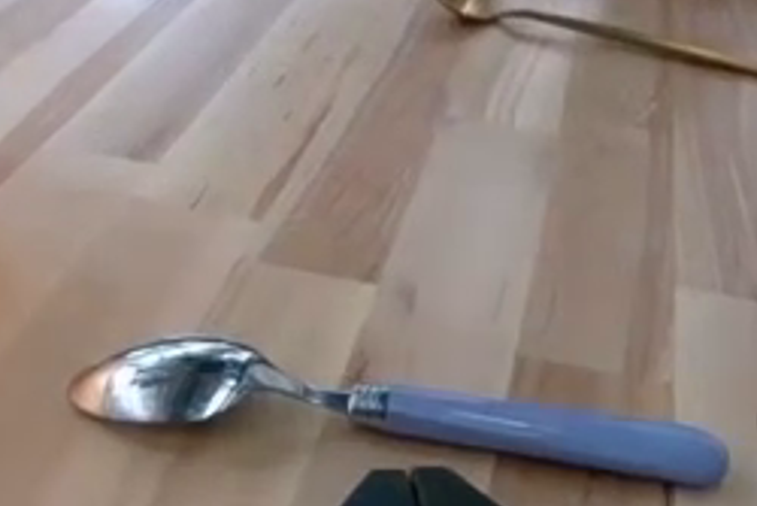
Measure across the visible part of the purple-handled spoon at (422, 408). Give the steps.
True size ≈ 16.4 cm
Edges: (81, 370), (722, 443)
Size in the image = √((722 − 81)² + (443 − 370)²) = 645 px
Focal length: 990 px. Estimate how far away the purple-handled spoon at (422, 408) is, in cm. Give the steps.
Distance from the camera = focal length × true size / size in the image = 990 × 16.4 / 645 = 25.2 cm
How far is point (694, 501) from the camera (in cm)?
23.7
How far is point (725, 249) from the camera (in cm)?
32.3
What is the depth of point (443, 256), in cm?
31.3
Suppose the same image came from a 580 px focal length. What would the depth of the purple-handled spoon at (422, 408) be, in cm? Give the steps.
Distance from the camera = focal length × true size / size in the image = 580 × 16.4 / 645 = 14.7 cm
